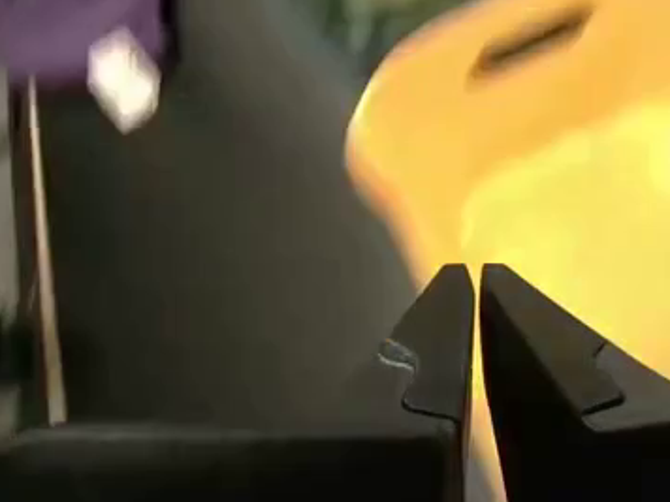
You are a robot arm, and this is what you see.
Q1. I'm curious, is the white tag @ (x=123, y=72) wider than 30 millimetres?
A1. yep

Q2. To place the white tag at the horizontal centre of the image, should we move it left or right?
A2. right

